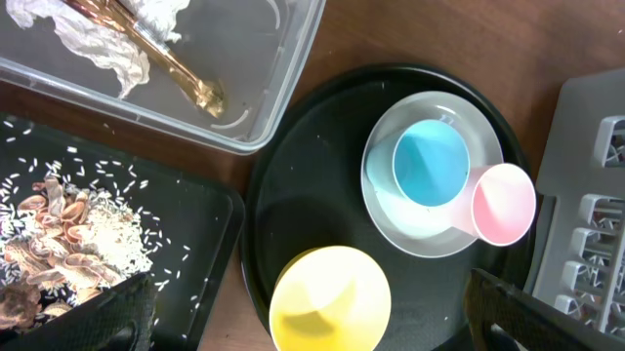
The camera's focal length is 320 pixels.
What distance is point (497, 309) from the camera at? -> The distance from the camera to point (497, 309) is 80 millimeters.
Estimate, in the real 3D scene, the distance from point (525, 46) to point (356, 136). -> The 3D distance between point (525, 46) and point (356, 136) comes to 280 millimeters.
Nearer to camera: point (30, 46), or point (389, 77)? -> Looking at point (30, 46) and point (389, 77), what sits nearer the lens is point (30, 46).
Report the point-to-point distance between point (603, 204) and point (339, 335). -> Between point (603, 204) and point (339, 335), the distance is 329 millimeters.
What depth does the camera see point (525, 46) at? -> Point (525, 46) appears at a camera distance of 422 millimeters.
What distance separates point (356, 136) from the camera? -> Measured from the camera, point (356, 136) is 354 millimeters away.
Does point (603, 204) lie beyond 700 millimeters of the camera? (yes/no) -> no
